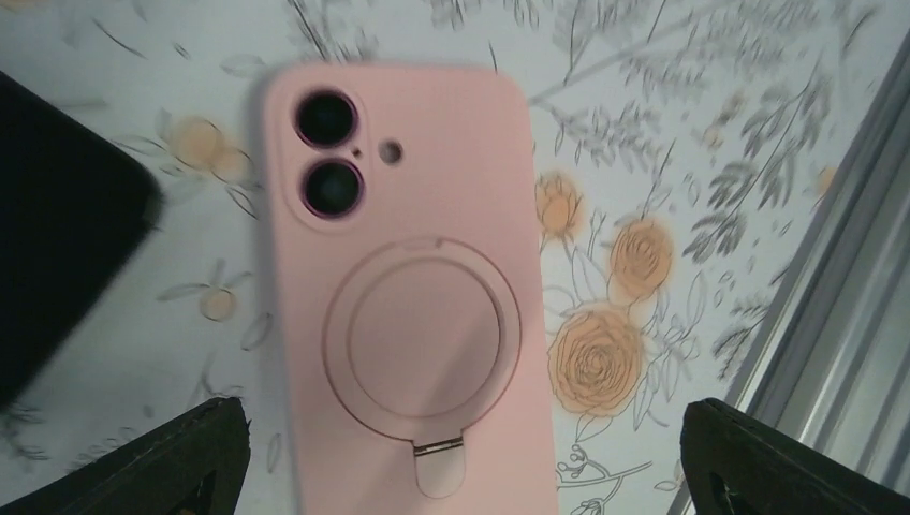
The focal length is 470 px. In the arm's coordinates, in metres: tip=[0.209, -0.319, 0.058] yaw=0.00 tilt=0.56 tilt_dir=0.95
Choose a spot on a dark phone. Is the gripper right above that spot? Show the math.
Dark phone: at (81, 204)
Going straight down, the gripper lands at: (421, 382)
Offset right in the image ≈ -0.081 m
Offset up in the image ≈ 0.047 m
Image right, in the arm's axes = (cos(yaw), sin(yaw)) = (cos(0.00), sin(0.00)) = (1.000, 0.000)
Image up, in the arm's axes = (-sin(yaw), cos(yaw)) = (0.000, 1.000)
Move = offset right × image right + offset up × image up = -0.081 × (1.000, 0.000) + 0.047 × (0.000, 1.000) = (-0.081, 0.047) m
New position = tip + move = (0.209, -0.319) + (-0.081, 0.047) = (0.128, -0.272) m
Length of the move = √((-0.081)² + 0.047²) = 0.094 m
Lined up (within 0.02 m)? 0.094 ≥ 0.02, so no
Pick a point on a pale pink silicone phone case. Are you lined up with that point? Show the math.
Pale pink silicone phone case: at (412, 305)
Going straight down, the gripper lands at: (421, 382)
Offset right in the image ≈ -0.002 m
Offset up in the image ≈ 0.021 m
Image right, in the arm's axes = (cos(yaw), sin(yaw)) = (cos(0.00), sin(0.00)) = (1.000, 0.000)
Image up, in the arm's axes = (-sin(yaw), cos(yaw)) = (0.000, 1.000)
Move = offset right × image right + offset up × image up = -0.002 × (1.000, 0.000) + 0.021 × (0.000, 1.000) = (-0.002, 0.021) m
New position = tip + move = (0.209, -0.319) + (-0.002, 0.021) = (0.207, -0.298) m
Length of the move = √((-0.002)² + 0.021²) = 0.021 m
Lined up (within 0.02 m)? 0.021 ≥ 0.02, so no
